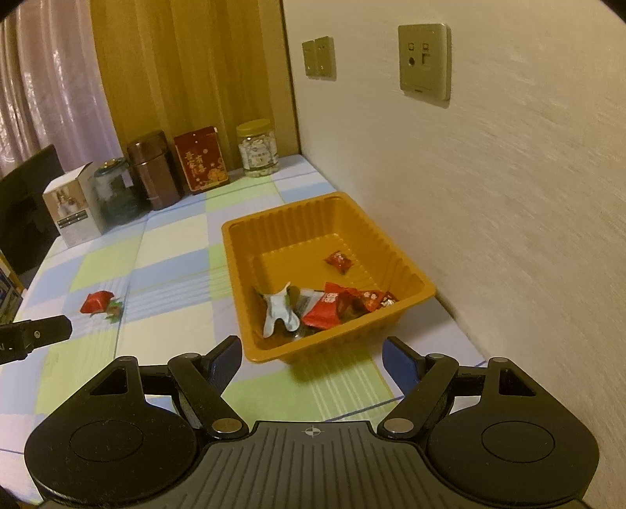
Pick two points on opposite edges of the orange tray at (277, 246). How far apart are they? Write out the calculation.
True span ≈ 20.9 cm
Edges: (234, 299), (397, 248)
Span in the image = √((397 - 234)² + (299 - 248)²) = 171 px
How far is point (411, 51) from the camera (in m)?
0.24
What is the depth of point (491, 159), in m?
0.21
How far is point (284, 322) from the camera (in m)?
0.31
